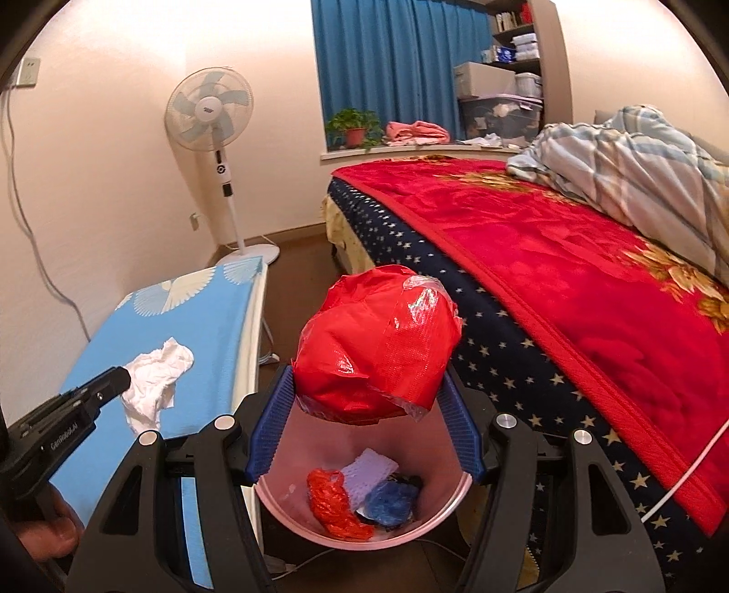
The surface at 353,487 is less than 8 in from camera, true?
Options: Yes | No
No
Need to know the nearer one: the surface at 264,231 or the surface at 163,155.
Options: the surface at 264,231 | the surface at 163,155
the surface at 163,155
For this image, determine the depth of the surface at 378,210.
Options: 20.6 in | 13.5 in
20.6 in
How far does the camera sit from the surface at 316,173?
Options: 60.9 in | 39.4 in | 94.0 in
60.9 in
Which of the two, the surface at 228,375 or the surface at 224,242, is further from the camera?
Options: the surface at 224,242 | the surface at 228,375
the surface at 224,242
